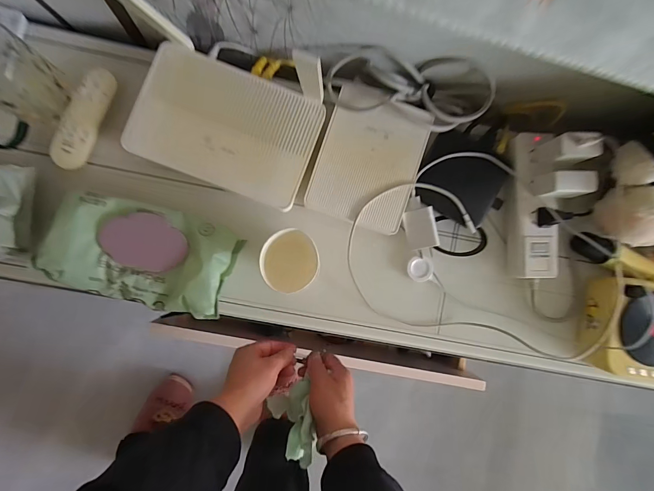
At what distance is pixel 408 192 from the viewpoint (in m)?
0.47

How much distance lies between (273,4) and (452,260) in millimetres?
416

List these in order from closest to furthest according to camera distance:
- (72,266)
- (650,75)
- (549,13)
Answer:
(549,13) < (650,75) < (72,266)

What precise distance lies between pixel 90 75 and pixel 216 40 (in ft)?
0.54

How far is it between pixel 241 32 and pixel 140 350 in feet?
2.66

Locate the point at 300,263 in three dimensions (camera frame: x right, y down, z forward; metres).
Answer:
(-0.035, 0.024, 0.466)

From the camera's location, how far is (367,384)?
914 mm

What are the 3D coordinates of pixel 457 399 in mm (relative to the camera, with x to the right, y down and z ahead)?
(347, 409, 936)

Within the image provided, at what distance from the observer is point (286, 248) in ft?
1.53

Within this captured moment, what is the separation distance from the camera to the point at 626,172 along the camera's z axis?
43.2cm

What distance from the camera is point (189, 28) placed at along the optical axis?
44.7 cm

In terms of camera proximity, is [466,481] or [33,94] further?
[466,481]

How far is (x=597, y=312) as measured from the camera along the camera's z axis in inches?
18.79

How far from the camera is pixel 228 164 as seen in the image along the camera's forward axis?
443 millimetres

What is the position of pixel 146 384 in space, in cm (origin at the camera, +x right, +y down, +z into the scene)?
(-48.1, 37.1, 94.1)

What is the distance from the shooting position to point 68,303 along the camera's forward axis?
2.917 ft

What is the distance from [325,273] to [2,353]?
93.4cm

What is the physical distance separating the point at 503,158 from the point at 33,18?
65.0cm

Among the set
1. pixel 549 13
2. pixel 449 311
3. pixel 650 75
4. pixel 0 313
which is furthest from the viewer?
pixel 0 313

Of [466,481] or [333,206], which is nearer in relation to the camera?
[333,206]

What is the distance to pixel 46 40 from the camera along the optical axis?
471 mm

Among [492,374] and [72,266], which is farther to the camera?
[492,374]

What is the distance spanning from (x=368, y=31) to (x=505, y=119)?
24.6 cm
